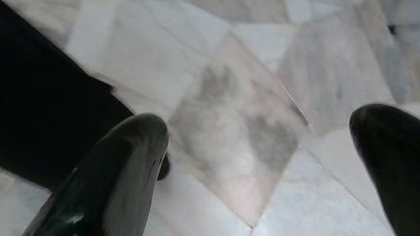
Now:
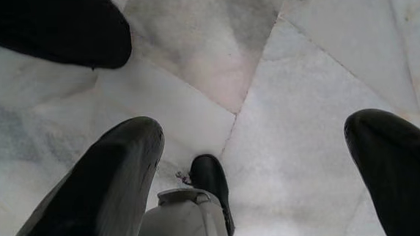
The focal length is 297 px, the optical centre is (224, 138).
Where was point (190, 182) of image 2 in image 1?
out of view
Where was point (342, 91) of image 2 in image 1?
[353, 220]
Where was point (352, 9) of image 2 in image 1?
hidden
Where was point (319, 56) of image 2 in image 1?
[333, 185]
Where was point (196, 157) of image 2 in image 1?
out of view
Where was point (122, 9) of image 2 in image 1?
[167, 121]
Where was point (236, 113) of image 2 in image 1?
[252, 227]
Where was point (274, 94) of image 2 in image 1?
[289, 214]
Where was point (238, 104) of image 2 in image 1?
[255, 218]
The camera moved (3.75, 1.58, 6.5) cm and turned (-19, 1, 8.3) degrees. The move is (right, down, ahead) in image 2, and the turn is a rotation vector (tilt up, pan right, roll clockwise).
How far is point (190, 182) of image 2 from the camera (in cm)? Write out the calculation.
Match in image 1: out of view, so can't triangulate
Depth ≈ 64.0 cm
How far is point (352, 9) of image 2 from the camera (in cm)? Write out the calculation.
Match in image 1: hidden, so can't triangulate
Depth ≈ 62.8 cm
